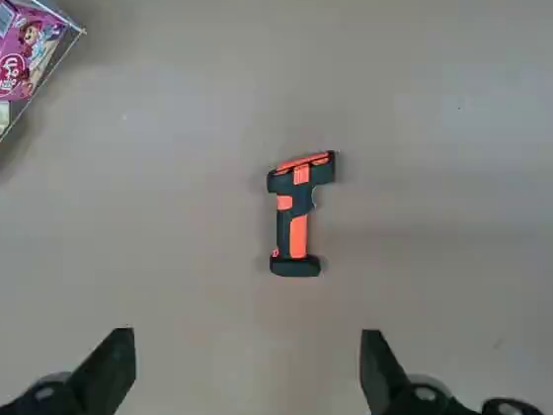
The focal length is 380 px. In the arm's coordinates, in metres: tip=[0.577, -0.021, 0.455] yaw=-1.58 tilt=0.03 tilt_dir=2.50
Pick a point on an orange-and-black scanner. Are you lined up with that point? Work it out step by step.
Orange-and-black scanner: pixel (297, 215)
Going straight down, the gripper lands at: (274, 200)
Gap right in the picture ≈ 0.035 m
Gap up in the picture ≈ -0.018 m
Picture right, in the arm's axes = (cos(yaw), sin(yaw)) = (cos(-1.58), sin(-1.58)) = (-0.009, -1.000)
Picture up, in the arm's axes = (-sin(yaw), cos(yaw)) = (1.000, -0.009)
Move = gap right · picture right + gap up · picture up = 0.035 · (-0.009, -1.000) + (-0.018) · (1.000, -0.009) = (-0.018, -0.035) m
New position = tip + move = (0.577, -0.021) + (-0.018, -0.035) = (0.559, -0.056) m
Distance to move = √((-0.018)² + (-0.035)²) = 0.039 m
Lined up (within 0.02 m)? 0.039 ≥ 0.02, so no
